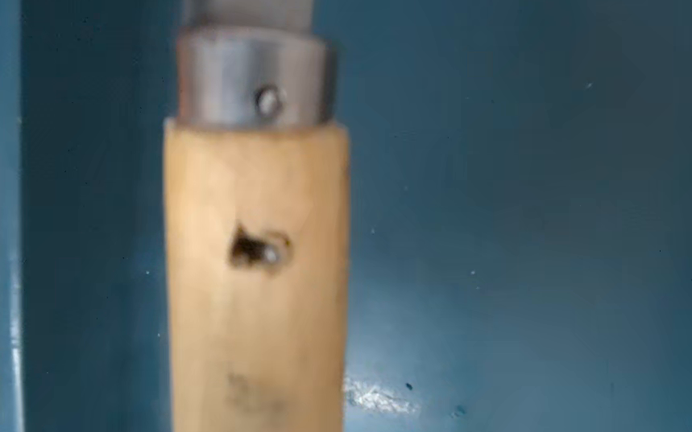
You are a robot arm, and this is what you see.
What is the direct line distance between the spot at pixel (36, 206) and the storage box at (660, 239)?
17.8 cm
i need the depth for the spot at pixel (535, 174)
17.8 cm
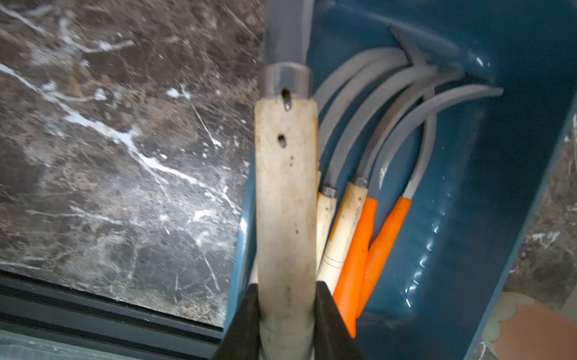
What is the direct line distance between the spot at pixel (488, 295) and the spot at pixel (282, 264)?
24.5 cm
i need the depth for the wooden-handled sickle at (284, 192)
6.4 cm
